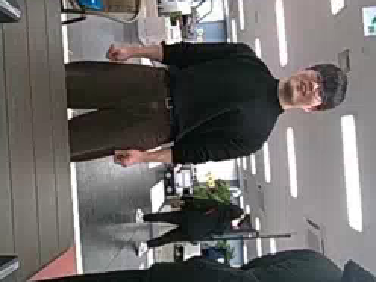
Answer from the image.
Q1. How far does point (x=167, y=152) lie from the point of view of this shot? A rough figure will do. Spell it out.
A1. One hundred thirty-nine centimetres

Q2. How far does point (x=226, y=118) lie from the point of view of this shot? A rough figure will do. Spell it out.
A2. One hundred thirty-four centimetres

Q3. How far does point (x=120, y=111) lie from the point of view of this shot? A rough figure will do. Spell it out.
A3. One hundred thirty-five centimetres

